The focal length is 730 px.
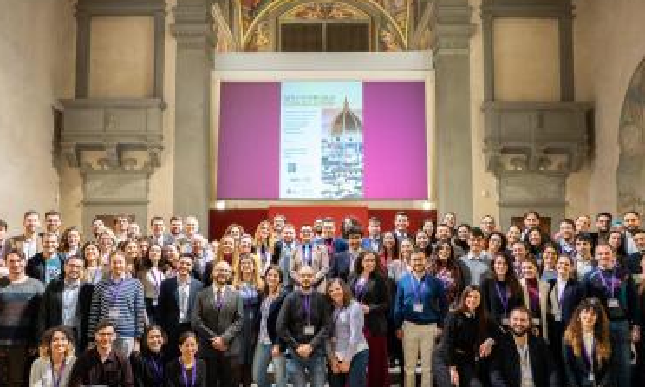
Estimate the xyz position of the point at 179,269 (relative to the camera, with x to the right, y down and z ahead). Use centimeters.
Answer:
(-132, 70, 684)

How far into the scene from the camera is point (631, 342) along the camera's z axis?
6.48 metres

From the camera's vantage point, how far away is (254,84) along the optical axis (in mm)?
14404

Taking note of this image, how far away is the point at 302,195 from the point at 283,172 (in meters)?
0.57

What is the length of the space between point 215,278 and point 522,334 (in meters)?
2.68

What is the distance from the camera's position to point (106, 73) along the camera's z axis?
46.7 feet

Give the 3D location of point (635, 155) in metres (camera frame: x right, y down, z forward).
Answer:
(5.02, -0.61, 11.64)

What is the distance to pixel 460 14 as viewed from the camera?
1390 centimetres

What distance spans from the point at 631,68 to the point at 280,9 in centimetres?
1529

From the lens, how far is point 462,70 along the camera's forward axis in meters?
13.9

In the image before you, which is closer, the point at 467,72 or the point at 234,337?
the point at 234,337

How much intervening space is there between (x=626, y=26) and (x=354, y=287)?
25.3 ft

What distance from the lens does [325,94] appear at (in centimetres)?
1425

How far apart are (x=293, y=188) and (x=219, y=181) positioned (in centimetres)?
148

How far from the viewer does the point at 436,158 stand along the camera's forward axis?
14200mm

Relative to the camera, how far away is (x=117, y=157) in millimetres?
13815

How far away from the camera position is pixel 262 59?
1440 centimetres

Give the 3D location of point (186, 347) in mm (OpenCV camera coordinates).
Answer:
(-1055, 1192, 5785)

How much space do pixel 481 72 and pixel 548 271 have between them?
304 inches

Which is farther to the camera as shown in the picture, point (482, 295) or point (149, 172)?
point (149, 172)

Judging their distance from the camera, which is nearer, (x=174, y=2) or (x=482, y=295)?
(x=482, y=295)
